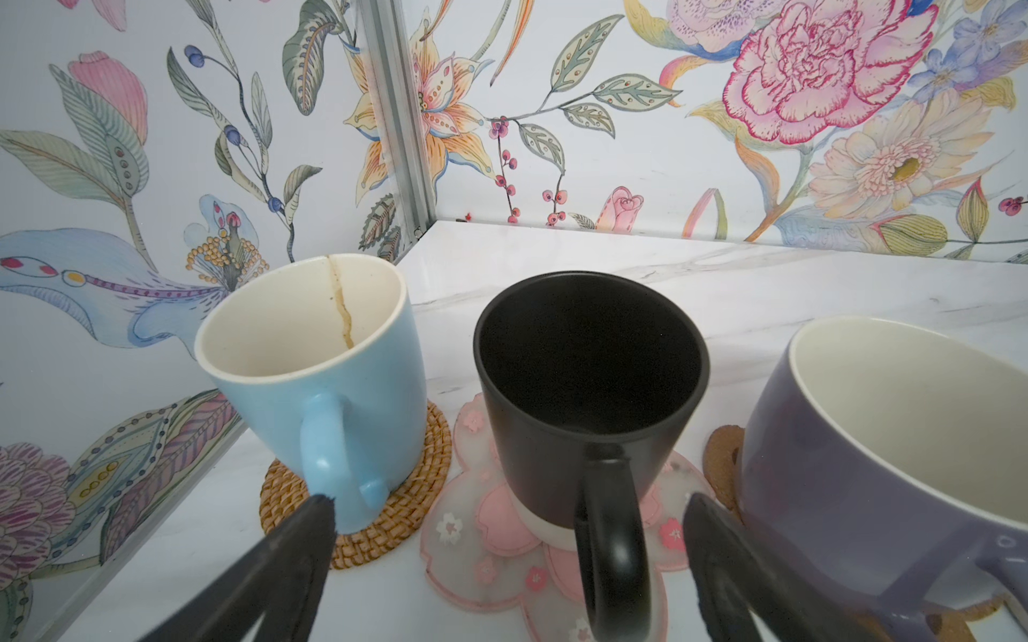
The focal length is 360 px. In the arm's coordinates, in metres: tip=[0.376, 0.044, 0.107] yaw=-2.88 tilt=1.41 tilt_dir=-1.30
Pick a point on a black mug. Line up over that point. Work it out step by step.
Black mug: pixel (556, 433)
Going straight down, the gripper lands: below the picture
Offset right in the picture ≈ 0.014 m
Offset up in the picture ≈ 0.018 m
Picture right, in the arm's axes = (cos(yaw), sin(yaw)) = (cos(-2.88), sin(-2.88)) = (-0.966, -0.259)
Picture up, in the arm's axes = (-sin(yaw), cos(yaw)) = (0.259, -0.966)
Move = offset right * picture right + offset up * picture up = 0.014 * (-0.966, -0.259) + 0.018 * (0.259, -0.966) = (-0.009, -0.021) m
New position = tip + move = (0.376, 0.044) + (-0.009, -0.021) = (0.367, 0.023) m
Distance to move = sqrt((-0.009)^2 + (-0.021)^2) = 0.023 m
Lined up before the move (within 0.02 m)? 0.023 >= 0.02, so no
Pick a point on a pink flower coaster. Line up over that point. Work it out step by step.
Pink flower coaster: pixel (489, 529)
Going straight down, the gripper lands: below the picture
Offset right in the picture ≈ -0.014 m
Offset up in the picture ≈ 0.043 m
Picture right, in the arm's axes = (cos(yaw), sin(yaw)) = (cos(-2.88), sin(-2.88)) = (-0.966, -0.259)
Picture up, in the arm's axes = (-sin(yaw), cos(yaw)) = (0.259, -0.966)
Move = offset right * picture right + offset up * picture up = -0.014 * (-0.966, -0.259) + 0.043 * (0.259, -0.966) = (0.025, -0.038) m
New position = tip + move = (0.376, 0.044) + (0.025, -0.038) = (0.401, 0.006) m
Distance to move = sqrt(0.025^2 + (-0.038)^2) = 0.045 m
Lined up before the move (within 0.02 m)? 0.045 >= 0.02, so no
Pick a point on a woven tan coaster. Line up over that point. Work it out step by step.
Woven tan coaster: pixel (423, 484)
Going straight down, the gripper lands: below the picture
Offset right in the picture ≈ -0.051 m
Offset up in the picture ≈ 0.065 m
Picture right, in the arm's axes = (cos(yaw), sin(yaw)) = (cos(-2.88), sin(-2.88)) = (-0.966, -0.259)
Picture up, in the arm's axes = (-sin(yaw), cos(yaw)) = (0.259, -0.966)
Move = offset right * picture right + offset up * picture up = -0.051 * (-0.966, -0.259) + 0.065 * (0.259, -0.966) = (0.066, -0.050) m
New position = tip + move = (0.376, 0.044) + (0.066, -0.050) = (0.442, -0.006) m
Distance to move = sqrt(0.066^2 + (-0.050)^2) = 0.083 m
Lined up before the move (within 0.02 m)? 0.083 >= 0.02, so no
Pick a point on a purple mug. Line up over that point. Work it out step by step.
Purple mug: pixel (834, 473)
Going straight down, the gripper lands: below the picture
Offset right in the picture ≈ 0.111 m
Offset up in the picture ≈ 0.022 m
Picture right, in the arm's axes = (cos(yaw), sin(yaw)) = (cos(-2.88), sin(-2.88)) = (-0.966, -0.259)
Picture up, in the arm's axes = (-sin(yaw), cos(yaw)) = (0.259, -0.966)
Move = offset right * picture right + offset up * picture up = 0.111 * (-0.966, -0.259) + 0.022 * (0.259, -0.966) = (-0.102, -0.050) m
New position = tip + move = (0.376, 0.044) + (-0.102, -0.050) = (0.274, -0.006) m
Distance to move = sqrt((-0.102)^2 + (-0.050)^2) = 0.114 m
Lined up before the move (within 0.02 m)? 0.114 >= 0.02, so no
